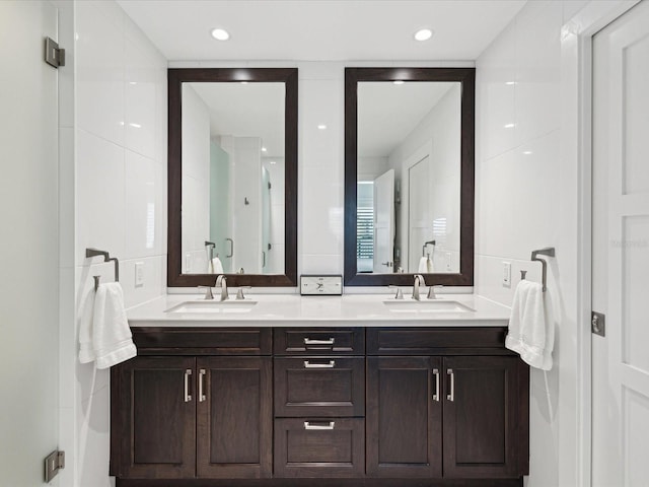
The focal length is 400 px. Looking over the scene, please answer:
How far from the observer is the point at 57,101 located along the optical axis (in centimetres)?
153

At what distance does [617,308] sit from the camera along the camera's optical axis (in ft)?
4.41

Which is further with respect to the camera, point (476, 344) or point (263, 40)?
point (263, 40)

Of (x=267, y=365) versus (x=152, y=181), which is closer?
(x=267, y=365)

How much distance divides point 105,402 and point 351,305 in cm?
122

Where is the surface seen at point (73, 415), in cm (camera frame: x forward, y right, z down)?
(156, -97, 67)

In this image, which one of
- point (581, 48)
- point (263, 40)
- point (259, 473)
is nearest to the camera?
point (581, 48)

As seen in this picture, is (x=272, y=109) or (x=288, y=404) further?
(x=272, y=109)

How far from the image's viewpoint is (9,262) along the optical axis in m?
1.33

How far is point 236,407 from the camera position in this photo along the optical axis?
1.80 m

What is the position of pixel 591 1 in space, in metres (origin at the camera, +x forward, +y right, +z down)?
(1.38, 0.92, -0.83)

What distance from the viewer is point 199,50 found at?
227 cm

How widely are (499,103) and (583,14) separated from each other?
67cm

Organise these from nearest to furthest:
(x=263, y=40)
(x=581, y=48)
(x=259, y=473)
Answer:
(x=581, y=48) < (x=259, y=473) < (x=263, y=40)

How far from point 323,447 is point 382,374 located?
1.38 ft

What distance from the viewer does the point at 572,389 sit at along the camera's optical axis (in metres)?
1.50

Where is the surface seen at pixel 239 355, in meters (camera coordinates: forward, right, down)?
(1.80, -0.38, 0.50)

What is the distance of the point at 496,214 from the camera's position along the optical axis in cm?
213

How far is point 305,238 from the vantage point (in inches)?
95.2

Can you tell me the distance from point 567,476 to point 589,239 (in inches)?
35.9

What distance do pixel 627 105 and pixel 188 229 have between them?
7.09 ft

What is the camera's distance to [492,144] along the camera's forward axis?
218cm

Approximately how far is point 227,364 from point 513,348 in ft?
4.10
